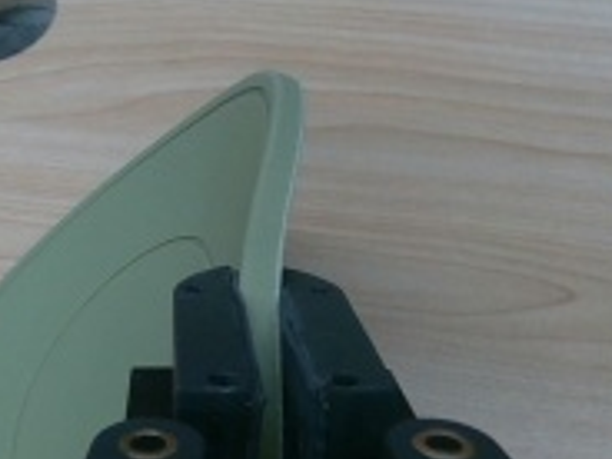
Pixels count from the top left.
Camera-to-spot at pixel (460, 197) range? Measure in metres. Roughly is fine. 0.23 meters
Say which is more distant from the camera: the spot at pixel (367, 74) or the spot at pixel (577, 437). the spot at pixel (367, 74)
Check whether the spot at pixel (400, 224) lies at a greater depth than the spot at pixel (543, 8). no
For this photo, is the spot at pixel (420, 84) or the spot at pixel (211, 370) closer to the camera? the spot at pixel (211, 370)
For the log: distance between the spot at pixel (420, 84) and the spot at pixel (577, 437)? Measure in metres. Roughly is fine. 0.12 meters
